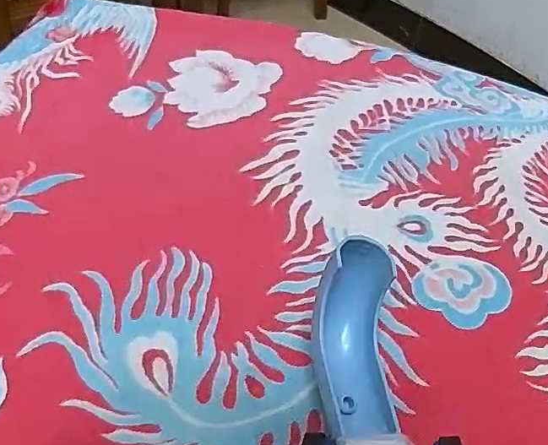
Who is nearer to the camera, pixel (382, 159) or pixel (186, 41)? pixel (382, 159)
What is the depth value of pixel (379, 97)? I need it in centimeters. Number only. 26.2
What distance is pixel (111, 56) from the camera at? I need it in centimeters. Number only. 27.4
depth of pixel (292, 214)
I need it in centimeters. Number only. 19.4
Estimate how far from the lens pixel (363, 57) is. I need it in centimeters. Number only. 29.2
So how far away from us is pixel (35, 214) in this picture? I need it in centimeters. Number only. 18.7
